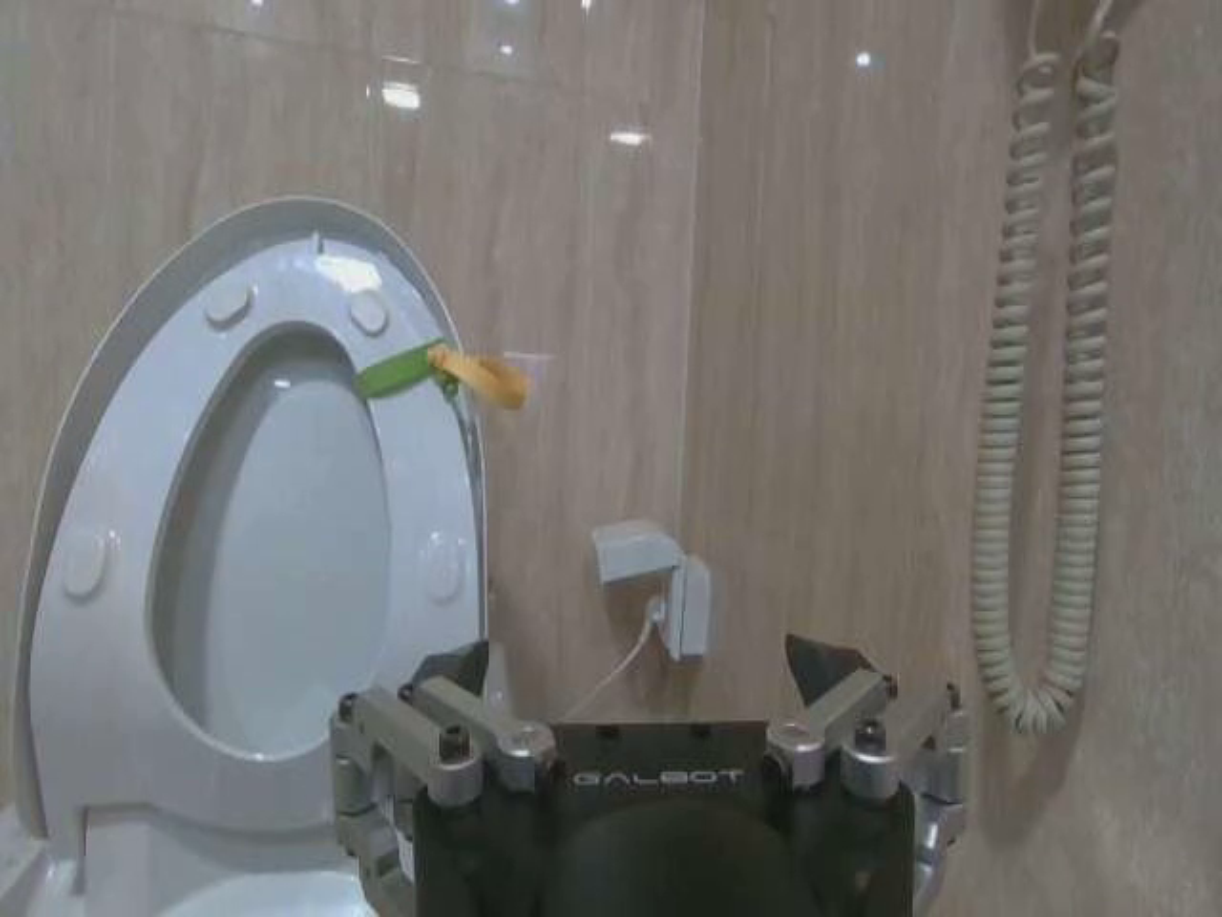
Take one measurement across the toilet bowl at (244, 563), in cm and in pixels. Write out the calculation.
Actual size: about 38.3 cm
Edges: (32, 545), (483, 585)
Apparent size = sqrt((483 - 32)^2 + (585 - 545)^2) = 453 px
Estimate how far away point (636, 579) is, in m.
0.960
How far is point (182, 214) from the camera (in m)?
0.821
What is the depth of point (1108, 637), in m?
0.301
